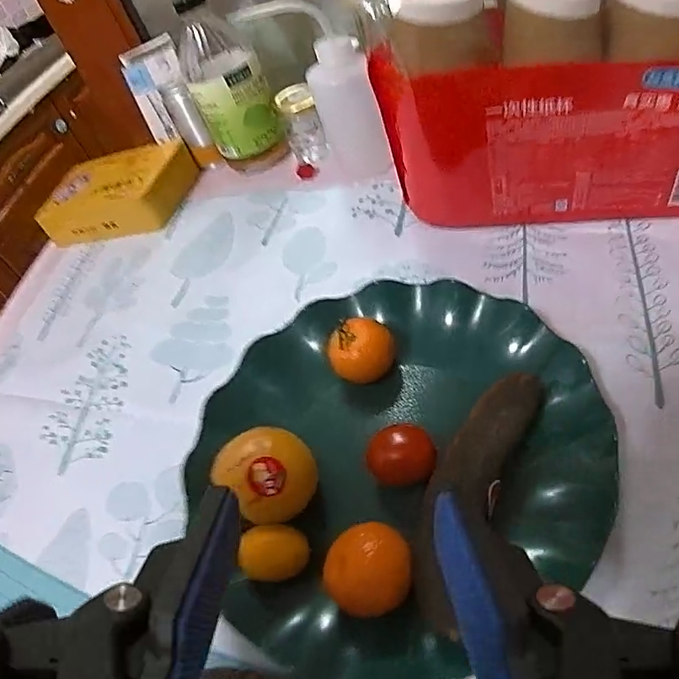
What's the minimum gripper opening that fits around the red tomato at 402,455? Measure in cm. Tell me briefly.
4 cm, roughly.

What's the depth to the red tomato at 402,455? Measure in cm. Answer in a sentence.
It's roughly 26 cm from the lens.

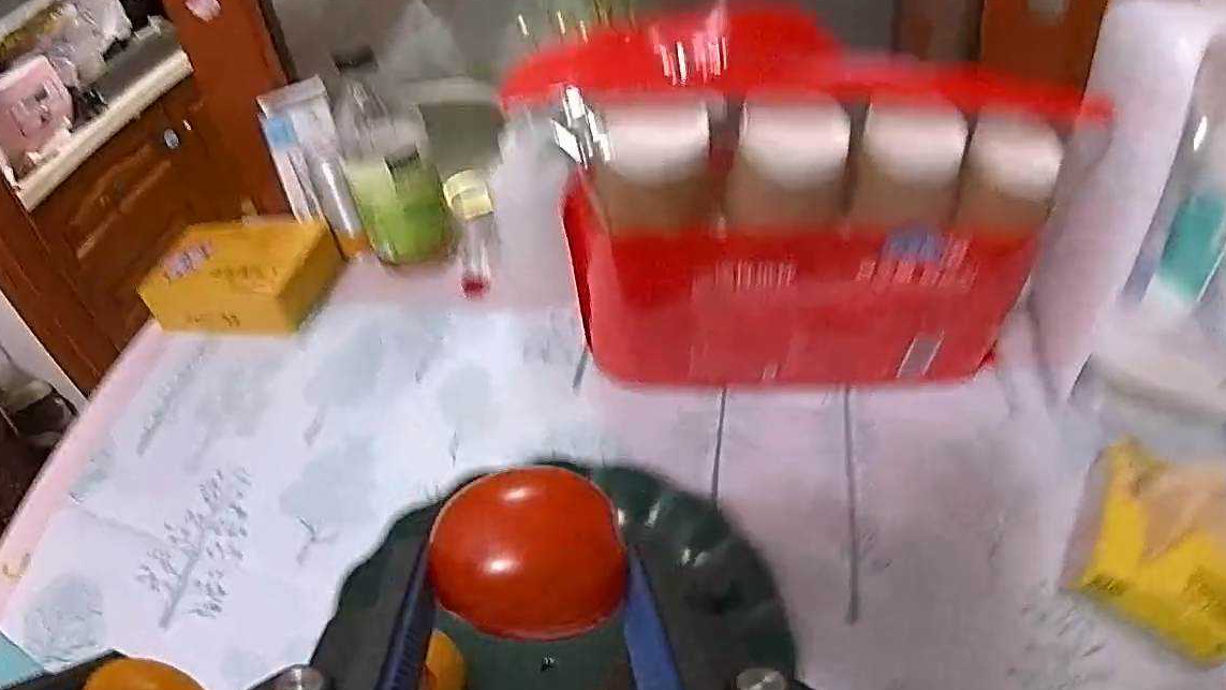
What's the depth to the red tomato at 527,557? Measure in cm. Answer in a sentence.
It's roughly 11 cm from the lens.

